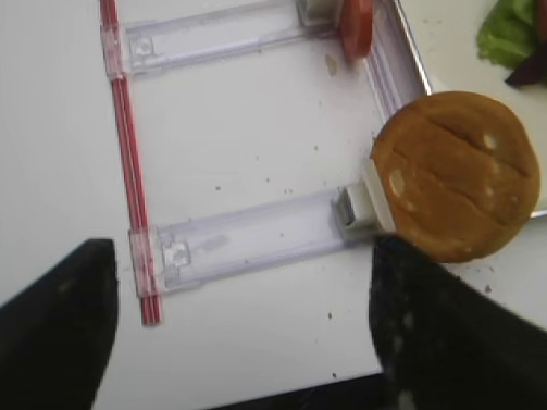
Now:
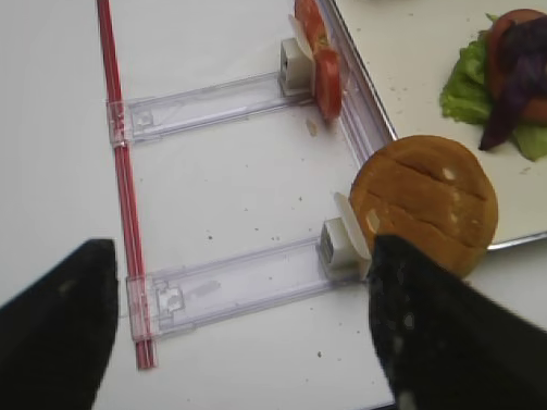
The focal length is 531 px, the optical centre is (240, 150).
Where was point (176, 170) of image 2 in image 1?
[181, 110]
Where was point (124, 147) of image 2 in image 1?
[122, 80]
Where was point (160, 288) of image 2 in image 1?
[165, 242]
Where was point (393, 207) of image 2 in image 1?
[421, 171]
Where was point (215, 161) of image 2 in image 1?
[224, 101]
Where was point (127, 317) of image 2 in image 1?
[131, 270]
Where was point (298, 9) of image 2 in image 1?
out of view
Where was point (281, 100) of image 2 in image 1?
[298, 31]
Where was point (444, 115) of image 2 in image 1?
[480, 56]
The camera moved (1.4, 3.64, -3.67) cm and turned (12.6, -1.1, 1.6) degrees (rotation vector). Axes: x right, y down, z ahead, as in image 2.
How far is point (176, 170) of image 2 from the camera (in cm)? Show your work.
In image 1: (181, 110)
Lens distortion: small
Corrected for the turn = (181, 110) rotated by (-12.6, 1.1, -1.6) degrees = (191, 229)
Parallax in y = 229 - 170 = 59 px
Pixels from centre = 229 - 150 = 79 px
Depth = (focal length * move down - pixels from centre * move ahead) / parallax = (531 * 3.64 - 79 * (-3.67)) / 59 = (1932.84 - (-289.93)) / 59 = 2222.77 / 59 = 37.7 cm
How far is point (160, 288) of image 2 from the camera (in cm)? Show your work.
In image 1: (165, 242)
Lens distortion: small
Corrected for the turn = (165, 242) rotated by (-12.6, 1.1, -1.6) degrees = (175, 371)
Parallax in y = 371 - 288 = 83 px
Pixels from centre = 371 - 150 = 221 px
Depth = (focal length * move down - pixels from centre * move ahead) / parallax = (531 * 3.64 - 221 * (-3.67)) / 83 = (1932.84 - (-811.07)) / 83 = 2743.91 / 83 = 33.1 cm
